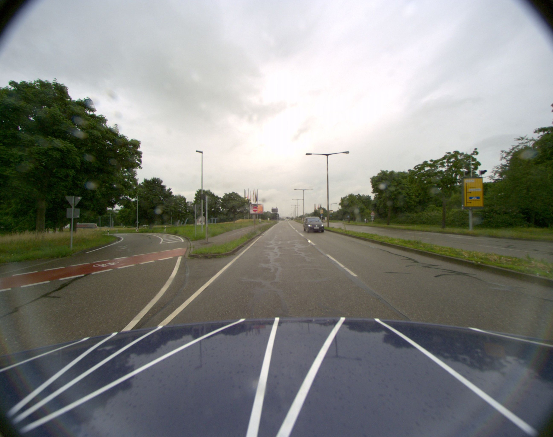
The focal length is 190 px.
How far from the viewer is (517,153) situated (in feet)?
71.2

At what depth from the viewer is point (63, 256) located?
33.6 ft

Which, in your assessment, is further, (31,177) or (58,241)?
(58,241)

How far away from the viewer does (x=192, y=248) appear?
485 inches

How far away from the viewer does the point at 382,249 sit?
9.81 metres

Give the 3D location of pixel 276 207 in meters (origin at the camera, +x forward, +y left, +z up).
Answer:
(79.36, 0.28, 5.39)

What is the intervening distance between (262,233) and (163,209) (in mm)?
41418

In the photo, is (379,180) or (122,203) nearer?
(122,203)

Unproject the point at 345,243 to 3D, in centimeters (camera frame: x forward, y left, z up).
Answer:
(1204, -419, -143)

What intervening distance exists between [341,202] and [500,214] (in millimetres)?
38609

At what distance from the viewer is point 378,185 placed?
33.6 meters

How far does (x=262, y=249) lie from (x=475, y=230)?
75.3 ft

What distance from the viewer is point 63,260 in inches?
392

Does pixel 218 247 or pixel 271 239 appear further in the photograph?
pixel 271 239

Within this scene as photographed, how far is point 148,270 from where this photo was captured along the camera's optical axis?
22.5ft

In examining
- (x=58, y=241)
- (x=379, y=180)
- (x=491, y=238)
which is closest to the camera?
(x=58, y=241)

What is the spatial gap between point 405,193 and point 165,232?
39.6 m

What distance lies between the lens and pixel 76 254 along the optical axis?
11408 mm

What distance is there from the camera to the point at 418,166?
24.4 meters

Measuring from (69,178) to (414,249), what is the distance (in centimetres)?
1961

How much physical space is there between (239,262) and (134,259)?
5.72 meters

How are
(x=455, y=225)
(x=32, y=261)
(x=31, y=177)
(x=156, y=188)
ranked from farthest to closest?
1. (x=156, y=188)
2. (x=455, y=225)
3. (x=31, y=177)
4. (x=32, y=261)

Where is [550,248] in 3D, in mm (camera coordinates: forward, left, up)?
(10302, -14467, -1467)
